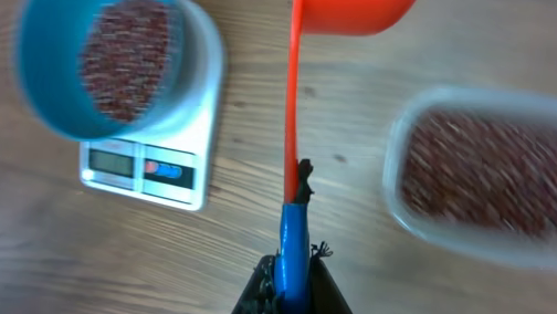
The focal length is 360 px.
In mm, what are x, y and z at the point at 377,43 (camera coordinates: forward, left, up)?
(341, -97, 111)

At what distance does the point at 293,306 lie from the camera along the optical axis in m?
0.071

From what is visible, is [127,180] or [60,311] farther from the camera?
[60,311]

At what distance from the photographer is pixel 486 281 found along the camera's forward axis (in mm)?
315

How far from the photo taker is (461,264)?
0.322m

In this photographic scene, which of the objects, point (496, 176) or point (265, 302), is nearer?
point (265, 302)

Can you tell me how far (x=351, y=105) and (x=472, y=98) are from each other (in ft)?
0.394

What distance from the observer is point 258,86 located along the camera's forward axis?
37.8 cm

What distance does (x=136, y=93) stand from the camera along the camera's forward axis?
35.6 centimetres

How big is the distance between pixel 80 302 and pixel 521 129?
50.9cm

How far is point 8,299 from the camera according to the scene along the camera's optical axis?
0.485 meters

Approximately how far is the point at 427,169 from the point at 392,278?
0.114 m

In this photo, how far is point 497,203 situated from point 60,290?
496mm

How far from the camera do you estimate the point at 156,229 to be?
417 millimetres

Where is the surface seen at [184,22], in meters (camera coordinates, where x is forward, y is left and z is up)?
(0.340, 0.089, 0.127)

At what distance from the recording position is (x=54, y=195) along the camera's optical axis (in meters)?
0.460

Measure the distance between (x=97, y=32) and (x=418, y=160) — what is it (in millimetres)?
338

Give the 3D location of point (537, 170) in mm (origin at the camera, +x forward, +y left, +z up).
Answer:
(277, -211, -11)

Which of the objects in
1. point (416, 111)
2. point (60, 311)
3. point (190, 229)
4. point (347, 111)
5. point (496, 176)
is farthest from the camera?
point (60, 311)

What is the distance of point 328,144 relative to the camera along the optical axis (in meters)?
0.357

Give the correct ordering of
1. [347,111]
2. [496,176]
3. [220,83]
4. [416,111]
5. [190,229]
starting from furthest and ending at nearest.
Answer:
1. [190,229]
2. [220,83]
3. [347,111]
4. [496,176]
5. [416,111]

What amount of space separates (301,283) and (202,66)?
1.030 feet

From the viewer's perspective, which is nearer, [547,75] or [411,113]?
[411,113]
